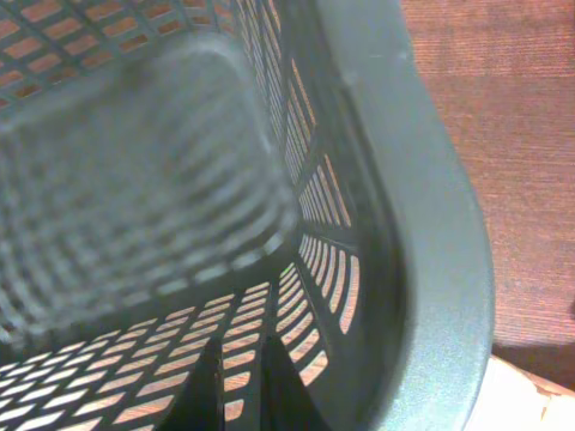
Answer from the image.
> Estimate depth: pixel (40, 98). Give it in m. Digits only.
0.345
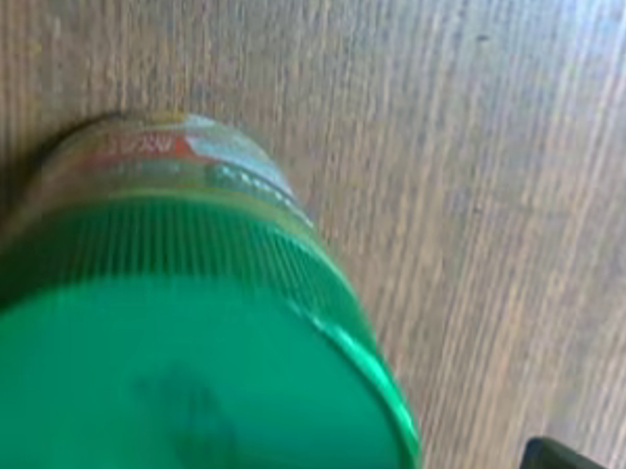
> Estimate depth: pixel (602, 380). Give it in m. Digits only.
0.200
